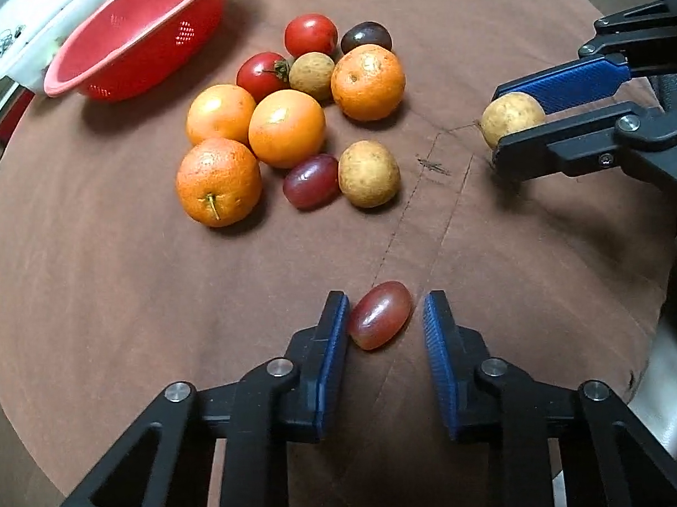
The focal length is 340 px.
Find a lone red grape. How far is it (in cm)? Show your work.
Location: (380, 322)
Opposite edges: (353, 341), (408, 290)
Apparent size = sqrt((408 - 353)^2 + (341 - 290)^2) = 75 px
Real size ≈ 3.1 cm
Depth = focal length * real size / apparent size = 340 * 3.1 / 75 = 14.1 cm
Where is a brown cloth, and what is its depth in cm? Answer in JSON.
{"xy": [119, 303], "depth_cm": 15.3}
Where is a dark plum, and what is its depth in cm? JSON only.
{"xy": [366, 36], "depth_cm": 19.4}
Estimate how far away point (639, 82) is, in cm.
19.9
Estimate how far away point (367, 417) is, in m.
0.127
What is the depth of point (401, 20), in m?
0.254
